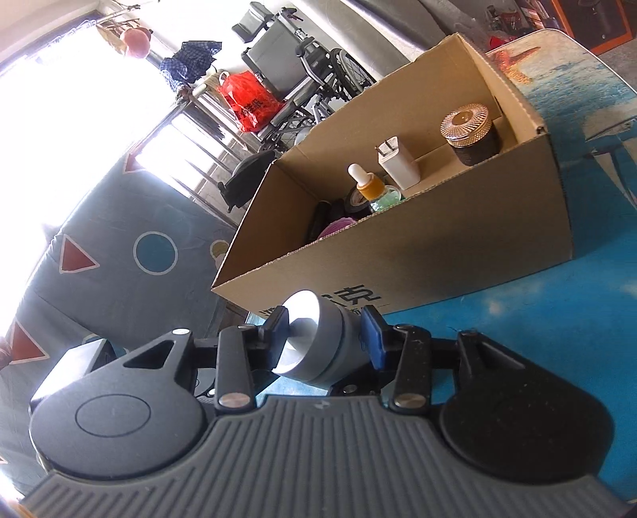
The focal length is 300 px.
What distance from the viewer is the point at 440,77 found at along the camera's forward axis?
10.56 inches

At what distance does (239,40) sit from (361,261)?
7.058 feet

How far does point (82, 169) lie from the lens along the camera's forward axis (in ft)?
4.24

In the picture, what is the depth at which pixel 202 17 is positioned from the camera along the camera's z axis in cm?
153.9

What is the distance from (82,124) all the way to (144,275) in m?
1.18

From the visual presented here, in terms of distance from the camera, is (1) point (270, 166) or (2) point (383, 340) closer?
(2) point (383, 340)

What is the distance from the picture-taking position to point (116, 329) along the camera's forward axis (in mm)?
1035

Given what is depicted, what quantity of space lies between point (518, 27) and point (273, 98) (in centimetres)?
153.7

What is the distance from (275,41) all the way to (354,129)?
1623 mm

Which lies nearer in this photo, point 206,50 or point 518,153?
point 518,153

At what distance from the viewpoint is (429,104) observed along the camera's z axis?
0.30m

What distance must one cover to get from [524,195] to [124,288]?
1.44 metres

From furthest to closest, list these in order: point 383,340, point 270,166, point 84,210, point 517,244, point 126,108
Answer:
point 126,108 > point 84,210 > point 270,166 > point 517,244 > point 383,340

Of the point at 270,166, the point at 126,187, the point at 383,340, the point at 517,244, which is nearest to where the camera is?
the point at 383,340

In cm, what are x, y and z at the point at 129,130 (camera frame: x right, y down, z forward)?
(-130.3, -76.7, 157.9)

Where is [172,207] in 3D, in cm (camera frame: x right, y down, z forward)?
(-80.7, -20.1, 142.9)

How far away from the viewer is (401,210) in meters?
0.15

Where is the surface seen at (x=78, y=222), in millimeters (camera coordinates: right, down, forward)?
(-1149, -105, 1035)

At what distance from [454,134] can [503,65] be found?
242 mm

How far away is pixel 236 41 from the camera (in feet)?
5.51

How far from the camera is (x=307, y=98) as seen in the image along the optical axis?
126.4cm

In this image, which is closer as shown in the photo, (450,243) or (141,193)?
(450,243)

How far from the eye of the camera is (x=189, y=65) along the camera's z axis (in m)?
1.29
